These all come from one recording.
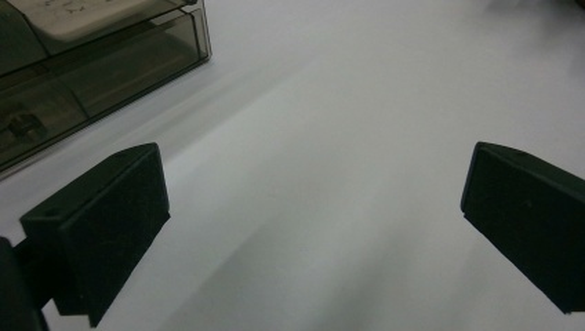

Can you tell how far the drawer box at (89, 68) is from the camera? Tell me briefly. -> Looking through the camera, the drawer box at (89, 68) is about 139 millimeters away.
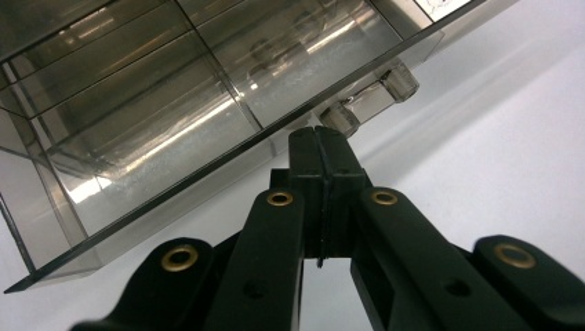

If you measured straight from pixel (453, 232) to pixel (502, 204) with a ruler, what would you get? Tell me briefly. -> The distance separating pixel (453, 232) and pixel (502, 204) is roughly 28 millimeters.
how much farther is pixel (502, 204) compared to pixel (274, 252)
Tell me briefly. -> Along the optical axis, pixel (502, 204) is offset behind pixel (274, 252) by 79 millimeters.
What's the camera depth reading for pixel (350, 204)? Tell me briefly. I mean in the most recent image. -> In camera coordinates, pixel (350, 204) has a depth of 83 millimeters.
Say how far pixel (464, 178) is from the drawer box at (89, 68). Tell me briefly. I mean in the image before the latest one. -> The straight-line distance between pixel (464, 178) and the drawer box at (89, 68) is 192 millimeters.
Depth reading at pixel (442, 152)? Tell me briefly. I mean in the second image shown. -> The distance between the lens and pixel (442, 152) is 147 millimeters.
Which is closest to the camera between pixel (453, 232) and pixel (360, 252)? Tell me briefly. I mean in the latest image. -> Of pixel (360, 252) and pixel (453, 232), the one nearer the lens is pixel (360, 252).
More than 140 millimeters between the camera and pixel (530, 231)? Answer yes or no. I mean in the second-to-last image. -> no
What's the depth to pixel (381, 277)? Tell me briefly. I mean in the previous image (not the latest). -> Pixel (381, 277) lies at roughly 119 millimeters from the camera.
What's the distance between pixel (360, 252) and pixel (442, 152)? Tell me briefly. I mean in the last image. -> The distance of pixel (360, 252) from pixel (442, 152) is about 91 millimeters.
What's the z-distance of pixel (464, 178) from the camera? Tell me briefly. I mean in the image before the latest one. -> The depth of pixel (464, 178) is 154 millimeters.
